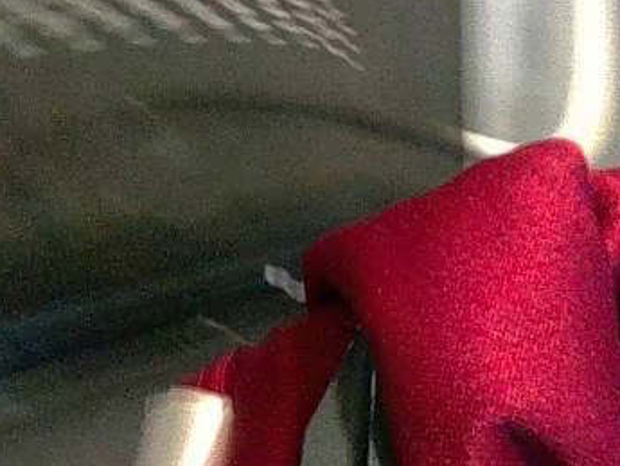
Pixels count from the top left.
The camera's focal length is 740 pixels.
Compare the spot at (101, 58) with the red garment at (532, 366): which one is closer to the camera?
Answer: red garment at (532, 366)
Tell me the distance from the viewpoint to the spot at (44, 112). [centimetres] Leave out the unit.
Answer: 31.6
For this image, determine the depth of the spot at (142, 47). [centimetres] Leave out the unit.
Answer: 33.1
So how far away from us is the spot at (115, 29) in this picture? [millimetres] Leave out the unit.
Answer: 324
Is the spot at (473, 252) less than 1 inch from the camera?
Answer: nope
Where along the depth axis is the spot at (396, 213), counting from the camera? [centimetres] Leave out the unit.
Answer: 9.2
